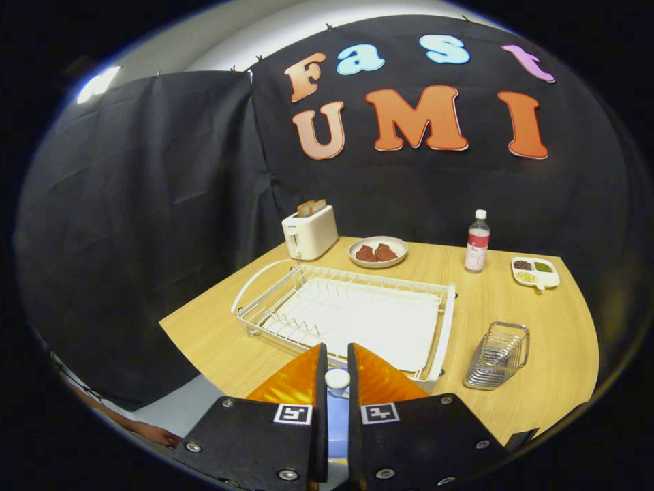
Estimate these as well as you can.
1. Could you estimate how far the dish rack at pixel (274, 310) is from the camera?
Approx. 20.3 in.
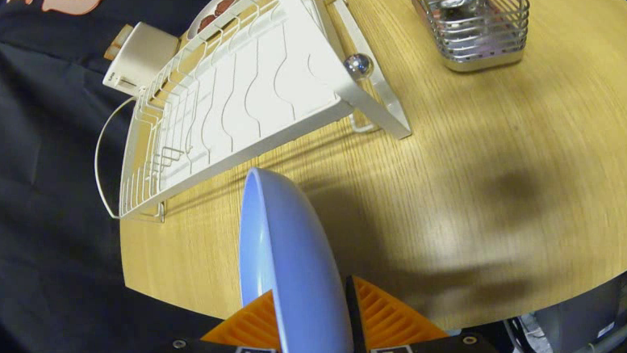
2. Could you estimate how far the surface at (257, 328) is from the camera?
Approx. 3.5 in.
